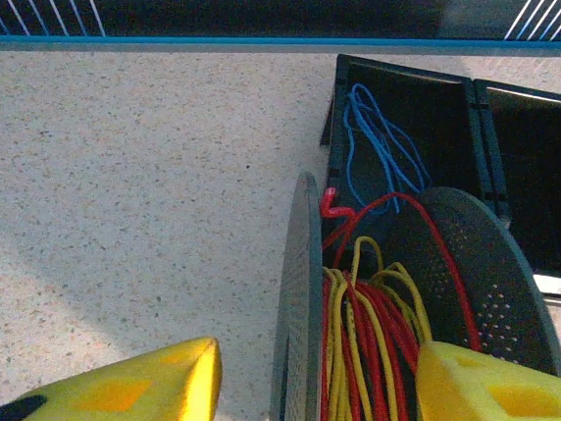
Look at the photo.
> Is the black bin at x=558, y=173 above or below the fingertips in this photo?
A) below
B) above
B
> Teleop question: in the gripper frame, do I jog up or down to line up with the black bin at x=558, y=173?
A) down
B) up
A
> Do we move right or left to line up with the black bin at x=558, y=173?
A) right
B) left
A
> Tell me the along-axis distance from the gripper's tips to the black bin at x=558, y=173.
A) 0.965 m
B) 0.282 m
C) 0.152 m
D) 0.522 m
B
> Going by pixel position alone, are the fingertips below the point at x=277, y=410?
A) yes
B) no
B
